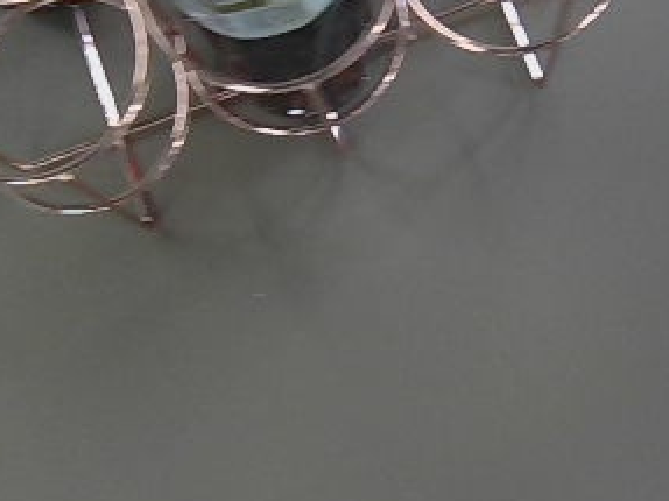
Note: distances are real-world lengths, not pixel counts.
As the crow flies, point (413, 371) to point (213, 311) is 0.085 m.
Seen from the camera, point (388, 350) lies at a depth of 0.441 m.
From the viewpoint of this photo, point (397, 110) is 0.452 m away.
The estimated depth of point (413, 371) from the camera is 0.439 m.
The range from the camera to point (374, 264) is 0.446 m.
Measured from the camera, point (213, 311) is 0.446 m away.
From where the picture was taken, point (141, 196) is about 0.452 m away.
